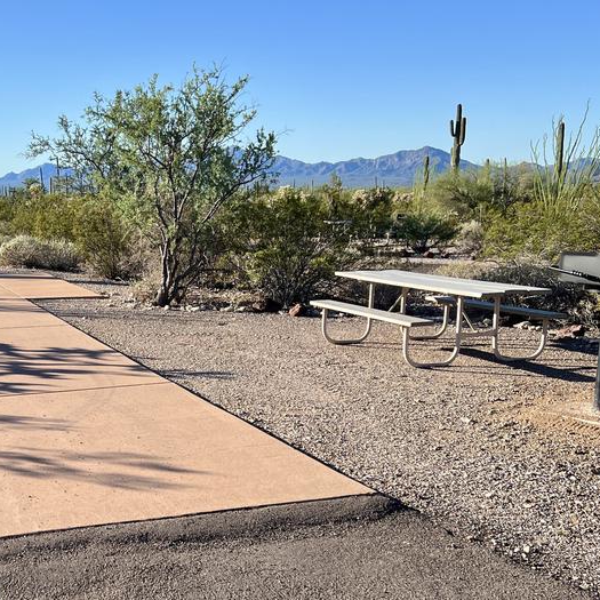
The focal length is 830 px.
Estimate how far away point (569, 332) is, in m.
10.047
